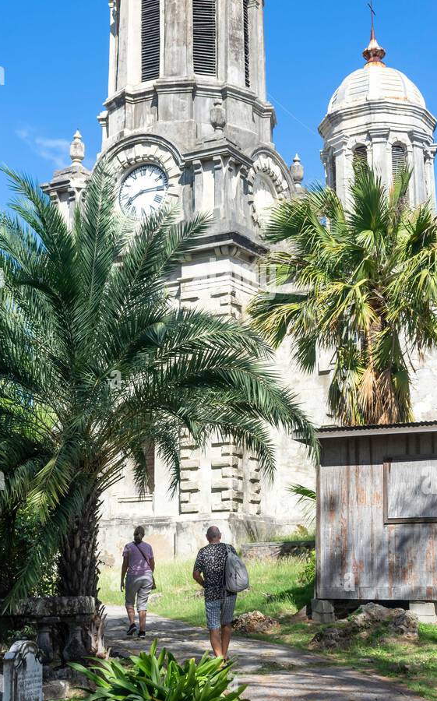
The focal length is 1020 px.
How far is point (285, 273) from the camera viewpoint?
20224mm

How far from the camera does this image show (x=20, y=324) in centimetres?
1422

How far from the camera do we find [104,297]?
14469 mm

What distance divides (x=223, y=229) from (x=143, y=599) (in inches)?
606

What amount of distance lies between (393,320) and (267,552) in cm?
916

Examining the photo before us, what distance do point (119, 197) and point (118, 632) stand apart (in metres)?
18.7

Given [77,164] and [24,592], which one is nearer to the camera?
[24,592]

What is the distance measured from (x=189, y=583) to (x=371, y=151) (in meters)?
22.0

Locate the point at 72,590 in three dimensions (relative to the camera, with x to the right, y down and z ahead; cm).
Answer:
(-205, 339, 1462)

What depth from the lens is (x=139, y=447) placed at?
15.2 meters

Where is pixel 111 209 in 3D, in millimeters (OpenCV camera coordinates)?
(-1604, -2126, 15360)

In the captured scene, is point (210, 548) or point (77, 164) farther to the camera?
point (77, 164)

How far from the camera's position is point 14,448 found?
1387 centimetres

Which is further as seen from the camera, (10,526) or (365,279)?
(365,279)

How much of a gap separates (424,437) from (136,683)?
30.5ft

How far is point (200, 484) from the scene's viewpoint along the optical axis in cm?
2886

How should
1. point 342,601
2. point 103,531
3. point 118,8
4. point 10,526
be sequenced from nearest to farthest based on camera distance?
point 10,526, point 342,601, point 103,531, point 118,8

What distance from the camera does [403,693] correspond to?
1215 cm

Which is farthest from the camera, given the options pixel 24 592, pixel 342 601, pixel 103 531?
pixel 103 531

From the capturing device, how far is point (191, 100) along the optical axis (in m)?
33.1

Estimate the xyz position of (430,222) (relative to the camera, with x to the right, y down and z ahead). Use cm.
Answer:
(398, -241, 1912)

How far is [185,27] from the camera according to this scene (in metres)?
33.5

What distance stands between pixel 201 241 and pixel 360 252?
11.3m
